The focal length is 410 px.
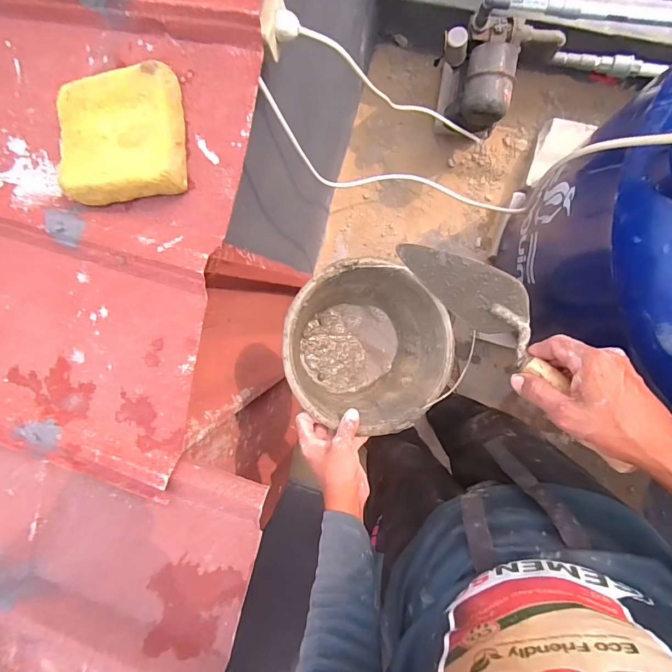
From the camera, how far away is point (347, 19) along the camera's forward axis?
91.8 cm

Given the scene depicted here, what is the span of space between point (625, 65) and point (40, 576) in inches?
62.86

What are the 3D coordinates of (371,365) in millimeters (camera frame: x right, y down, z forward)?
(63, 53, 733)

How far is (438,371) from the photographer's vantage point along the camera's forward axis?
63.0 centimetres

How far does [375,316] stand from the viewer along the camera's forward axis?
718 mm

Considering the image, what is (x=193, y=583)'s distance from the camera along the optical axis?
0.53 m

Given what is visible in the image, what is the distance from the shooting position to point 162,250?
0.46 m

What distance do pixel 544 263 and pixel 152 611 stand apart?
43.06 inches

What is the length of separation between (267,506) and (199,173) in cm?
95.0

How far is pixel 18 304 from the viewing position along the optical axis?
1.753ft

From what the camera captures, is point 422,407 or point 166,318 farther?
point 422,407

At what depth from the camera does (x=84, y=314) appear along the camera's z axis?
51.2 cm

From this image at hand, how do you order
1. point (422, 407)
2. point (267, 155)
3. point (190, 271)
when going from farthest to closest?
1. point (267, 155)
2. point (422, 407)
3. point (190, 271)

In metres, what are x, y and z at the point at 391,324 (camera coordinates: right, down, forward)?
(0.096, -0.020, 0.715)

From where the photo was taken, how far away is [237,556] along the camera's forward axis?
519 mm

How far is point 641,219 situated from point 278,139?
57.9 centimetres

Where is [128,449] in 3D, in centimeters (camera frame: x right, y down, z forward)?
(-26.2, 14.4, 51.8)

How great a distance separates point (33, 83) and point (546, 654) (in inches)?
29.97

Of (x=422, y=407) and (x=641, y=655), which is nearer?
(x=641, y=655)

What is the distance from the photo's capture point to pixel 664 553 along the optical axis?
425 mm

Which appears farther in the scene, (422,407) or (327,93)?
(327,93)

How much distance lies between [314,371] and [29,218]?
44.5 centimetres

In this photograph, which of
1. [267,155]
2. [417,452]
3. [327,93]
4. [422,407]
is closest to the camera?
[422,407]
